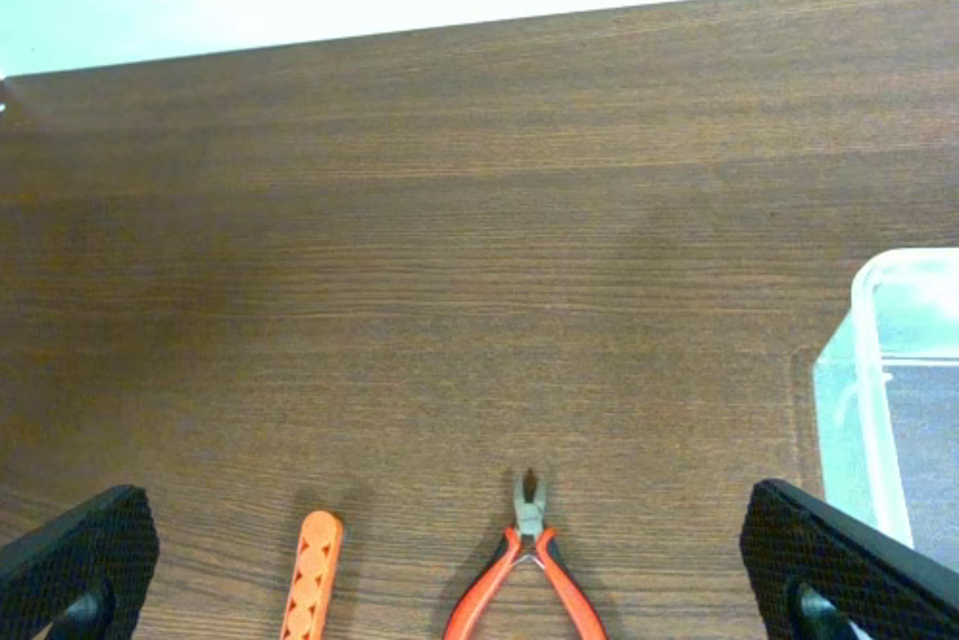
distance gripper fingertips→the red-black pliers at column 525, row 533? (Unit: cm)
~23.9cm.

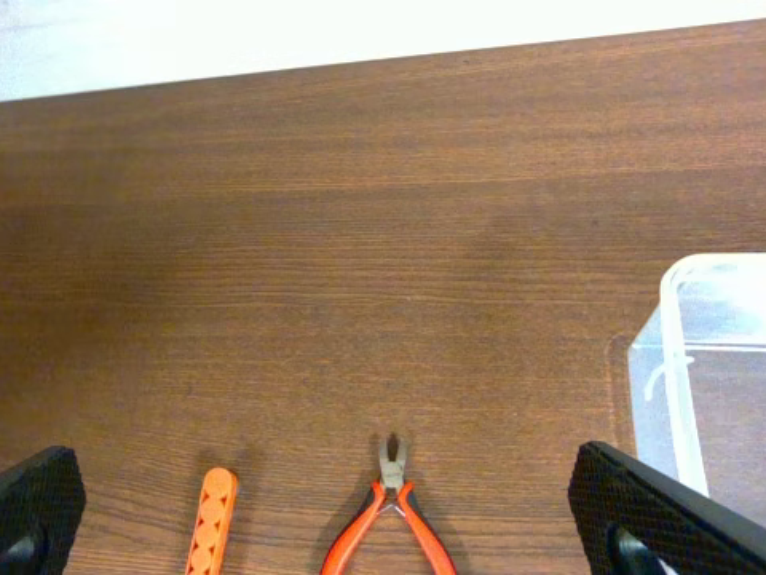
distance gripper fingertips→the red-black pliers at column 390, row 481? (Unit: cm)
~24.0cm.

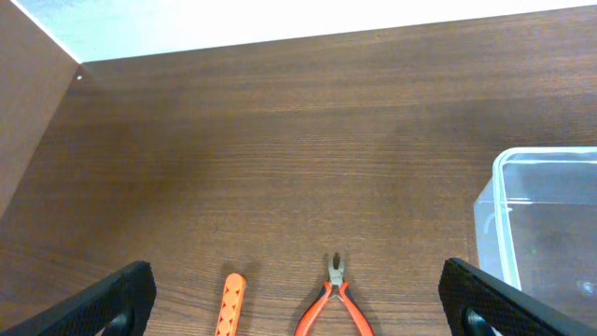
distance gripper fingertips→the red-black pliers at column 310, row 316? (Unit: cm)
~24.4cm.

